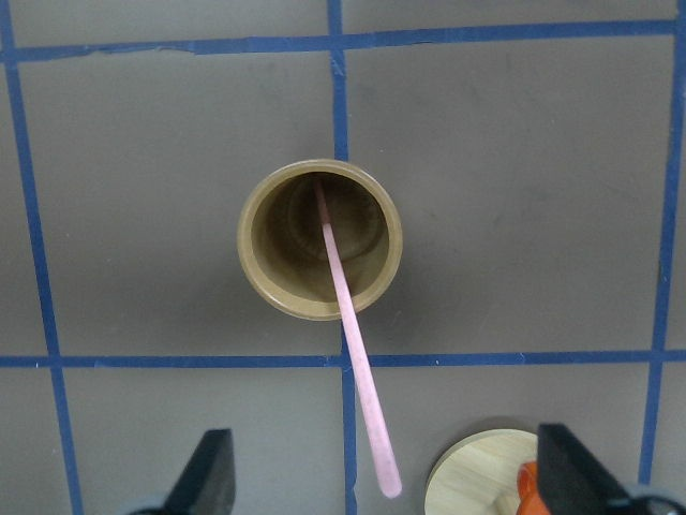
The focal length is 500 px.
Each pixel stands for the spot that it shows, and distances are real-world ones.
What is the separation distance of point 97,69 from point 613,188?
386mm

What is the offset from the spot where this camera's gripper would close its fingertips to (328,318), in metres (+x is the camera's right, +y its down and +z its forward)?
(-0.020, -0.028, 0.095)

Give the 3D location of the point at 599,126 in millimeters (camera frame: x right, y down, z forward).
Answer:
(181, -95, 353)

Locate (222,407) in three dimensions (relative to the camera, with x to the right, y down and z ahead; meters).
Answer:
(-0.100, 0.122, 0.409)

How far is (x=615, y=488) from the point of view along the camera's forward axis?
4.36 inches

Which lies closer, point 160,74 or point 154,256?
point 160,74

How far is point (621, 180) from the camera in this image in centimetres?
35.9

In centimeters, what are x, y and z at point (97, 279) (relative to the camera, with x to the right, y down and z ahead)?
(-19.5, 1.6, 39.2)

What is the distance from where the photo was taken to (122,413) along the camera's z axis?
0.41 m

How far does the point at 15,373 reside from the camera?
1.348ft

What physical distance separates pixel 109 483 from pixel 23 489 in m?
0.08

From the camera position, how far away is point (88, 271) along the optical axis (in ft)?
1.28

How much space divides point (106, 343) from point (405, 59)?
1.047 feet

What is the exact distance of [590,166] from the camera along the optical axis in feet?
1.18

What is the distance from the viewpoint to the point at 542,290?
37.8cm

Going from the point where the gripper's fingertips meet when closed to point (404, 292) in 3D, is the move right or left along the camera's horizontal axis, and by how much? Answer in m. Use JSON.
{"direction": "right", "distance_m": 0.034}

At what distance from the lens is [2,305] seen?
0.40 meters

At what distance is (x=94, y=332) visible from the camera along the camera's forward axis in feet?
1.31

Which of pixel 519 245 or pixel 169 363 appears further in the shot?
pixel 169 363

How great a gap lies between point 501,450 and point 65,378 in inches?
14.10

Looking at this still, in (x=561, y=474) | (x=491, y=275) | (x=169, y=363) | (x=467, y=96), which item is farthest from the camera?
(x=169, y=363)

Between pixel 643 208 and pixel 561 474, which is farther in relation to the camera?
pixel 643 208

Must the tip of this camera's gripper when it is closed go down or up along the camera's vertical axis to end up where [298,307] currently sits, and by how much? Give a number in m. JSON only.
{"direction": "up", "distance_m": 0.033}

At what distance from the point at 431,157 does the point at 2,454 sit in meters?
0.44

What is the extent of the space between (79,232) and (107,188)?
0.04 meters

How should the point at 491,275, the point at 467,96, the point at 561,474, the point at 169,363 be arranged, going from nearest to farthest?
the point at 561,474 < the point at 467,96 < the point at 491,275 < the point at 169,363

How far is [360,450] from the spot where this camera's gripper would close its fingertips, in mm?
269
